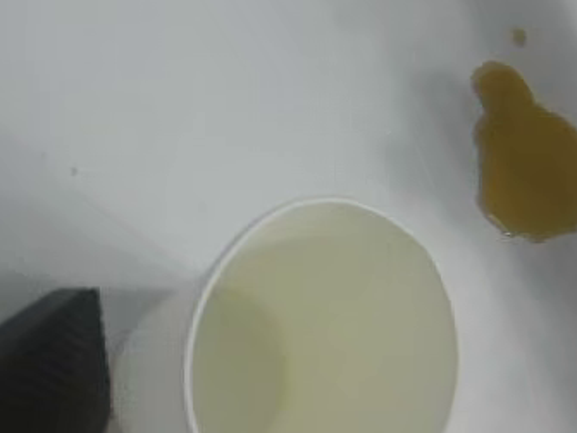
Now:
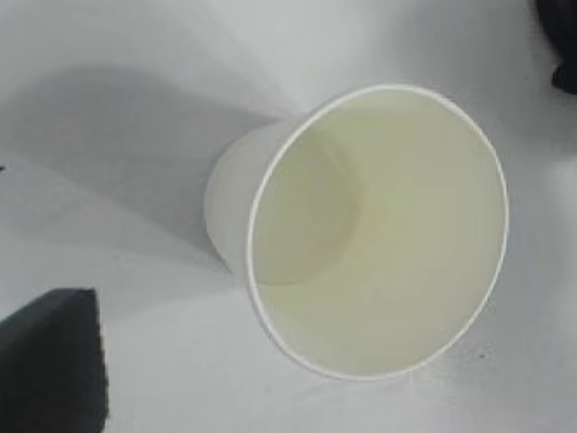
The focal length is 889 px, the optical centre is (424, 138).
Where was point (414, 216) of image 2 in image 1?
[351, 347]
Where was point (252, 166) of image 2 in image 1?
[171, 327]
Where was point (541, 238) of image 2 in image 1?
[479, 347]
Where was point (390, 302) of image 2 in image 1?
out of view
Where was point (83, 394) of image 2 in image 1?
on the gripper
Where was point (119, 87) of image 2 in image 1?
out of view
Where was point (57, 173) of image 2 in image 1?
out of view
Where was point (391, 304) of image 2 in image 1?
out of view
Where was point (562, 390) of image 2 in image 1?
out of view
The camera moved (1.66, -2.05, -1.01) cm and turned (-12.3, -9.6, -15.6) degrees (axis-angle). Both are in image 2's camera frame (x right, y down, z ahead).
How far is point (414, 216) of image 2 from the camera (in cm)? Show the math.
Match in image 1: (351, 347)
Lens distortion: small
Without the rotation = (351, 347) rotated by (12.3, 9.6, 15.6) degrees = (472, 147)
Shift in y = 147 − 216 = -69 px
Pixels from centre = 147 − 138 = 9 px
Depth = (focal length × move down − pixels from centre × move ahead) / shift = (889 × (-2.05) − 9 × (-1.01)) / (-69) = (-1822.45 − (-9.09)) / (-69) = -1813.36 / (-69) = 26.3 cm
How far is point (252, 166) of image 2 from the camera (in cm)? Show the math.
Match in image 1: (171, 327)
Lens distortion: small
Without the rotation = (171, 327) rotated by (12.3, 9.6, 15.6) degrees = (314, 81)
Shift in y = 81 − 166 = -85 px
Pixels from centre = 81 − 138 = -57 px
Depth = (focal length × move down − pixels from centre × move ahead) / shift = (889 × (-2.05) − (-57) × (-1.01)) / (-85) = (-1822.45 − 57.57) / (-85) = -1880.02 / (-85) = 22.1 cm
